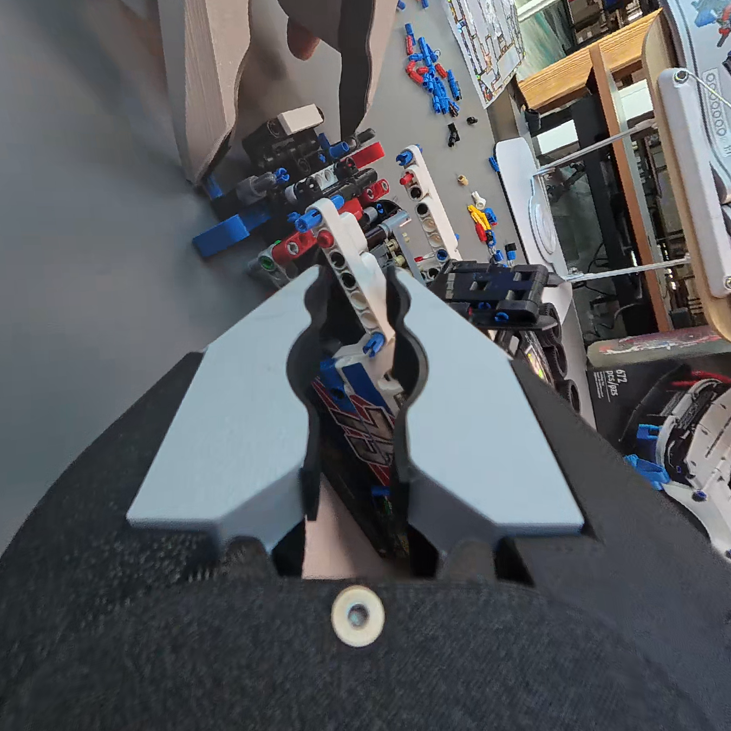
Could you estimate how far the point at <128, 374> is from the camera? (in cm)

Roughly 13.0 cm from the viewpoint.

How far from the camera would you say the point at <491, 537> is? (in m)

Its depth is about 0.067 m.

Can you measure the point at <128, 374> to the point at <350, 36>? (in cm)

About 16.0 cm apart.

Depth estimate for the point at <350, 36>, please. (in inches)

Estimated at 6.6 in.

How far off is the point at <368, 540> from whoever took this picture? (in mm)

Approximately 205 mm.

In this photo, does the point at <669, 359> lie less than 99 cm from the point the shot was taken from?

Yes.

